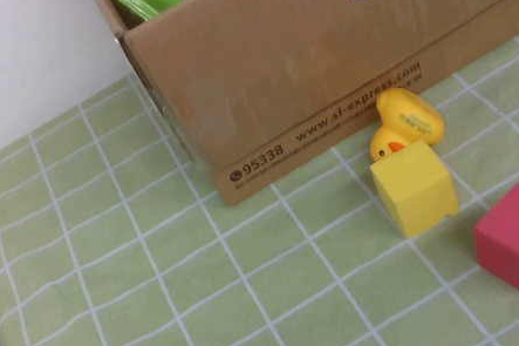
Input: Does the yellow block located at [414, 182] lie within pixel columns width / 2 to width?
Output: yes
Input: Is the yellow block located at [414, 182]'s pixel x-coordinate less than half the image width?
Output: no
